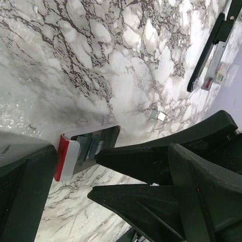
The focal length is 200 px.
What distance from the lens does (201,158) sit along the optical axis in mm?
109

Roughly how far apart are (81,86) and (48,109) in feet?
0.102

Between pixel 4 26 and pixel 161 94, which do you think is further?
pixel 161 94

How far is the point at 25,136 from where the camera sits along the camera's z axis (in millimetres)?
125

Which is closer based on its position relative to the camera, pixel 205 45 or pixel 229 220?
pixel 229 220

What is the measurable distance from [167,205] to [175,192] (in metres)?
0.016

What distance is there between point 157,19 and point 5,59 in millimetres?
153

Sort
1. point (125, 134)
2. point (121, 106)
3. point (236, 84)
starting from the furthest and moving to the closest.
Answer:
point (236, 84)
point (125, 134)
point (121, 106)

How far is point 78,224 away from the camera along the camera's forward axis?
24.4cm

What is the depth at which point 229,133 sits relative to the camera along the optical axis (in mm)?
164

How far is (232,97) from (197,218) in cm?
86.5

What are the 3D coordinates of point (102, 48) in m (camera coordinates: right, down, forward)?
(-0.014, -0.054, 0.149)

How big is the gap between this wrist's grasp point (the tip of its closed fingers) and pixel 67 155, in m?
0.035

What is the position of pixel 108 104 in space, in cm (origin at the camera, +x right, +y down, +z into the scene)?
(-1.2, -1.5, 18.7)

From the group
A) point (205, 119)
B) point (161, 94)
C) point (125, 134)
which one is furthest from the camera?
point (161, 94)

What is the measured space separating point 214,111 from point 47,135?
84.7 cm

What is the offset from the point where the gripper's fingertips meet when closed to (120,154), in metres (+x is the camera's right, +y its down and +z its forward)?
(0.006, 0.010, 0.028)

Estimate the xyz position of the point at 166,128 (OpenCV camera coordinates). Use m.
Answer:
(0.088, 0.015, 0.388)

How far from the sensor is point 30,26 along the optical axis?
0.100m

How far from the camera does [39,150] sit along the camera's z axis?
0.420 feet

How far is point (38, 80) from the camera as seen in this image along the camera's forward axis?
116 mm

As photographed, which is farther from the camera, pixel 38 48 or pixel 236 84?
pixel 236 84

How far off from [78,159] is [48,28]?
103mm

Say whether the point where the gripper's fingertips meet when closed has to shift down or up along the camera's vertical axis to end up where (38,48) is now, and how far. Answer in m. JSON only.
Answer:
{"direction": "up", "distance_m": 0.060}

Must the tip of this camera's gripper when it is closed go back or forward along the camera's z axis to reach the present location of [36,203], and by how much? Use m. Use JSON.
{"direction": "back", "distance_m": 0.036}

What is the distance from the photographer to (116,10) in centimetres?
14.5

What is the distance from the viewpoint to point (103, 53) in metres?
0.153
